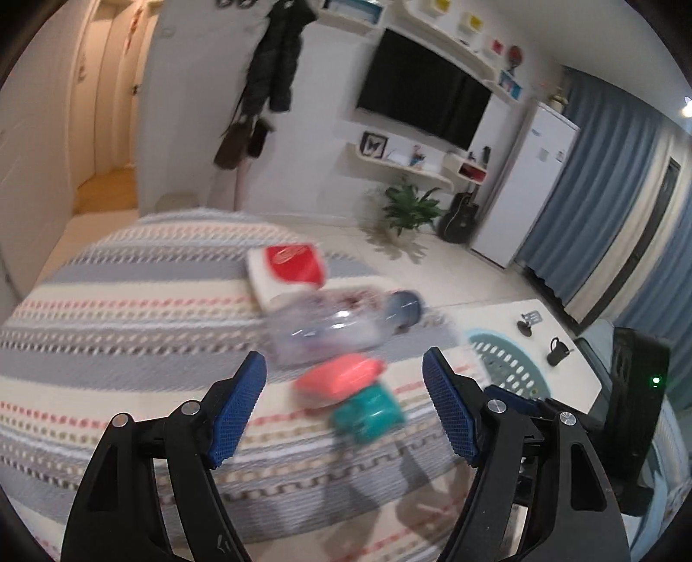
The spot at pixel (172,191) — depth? 1.4 m
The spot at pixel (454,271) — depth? 2.0 m
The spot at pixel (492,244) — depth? 2.3 m
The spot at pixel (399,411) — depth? 0.2 m
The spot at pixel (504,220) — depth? 2.1 m
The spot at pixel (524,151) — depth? 1.7 m
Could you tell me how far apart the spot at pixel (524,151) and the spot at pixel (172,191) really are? 2.8 m
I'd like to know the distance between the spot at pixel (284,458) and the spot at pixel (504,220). 2.6 m
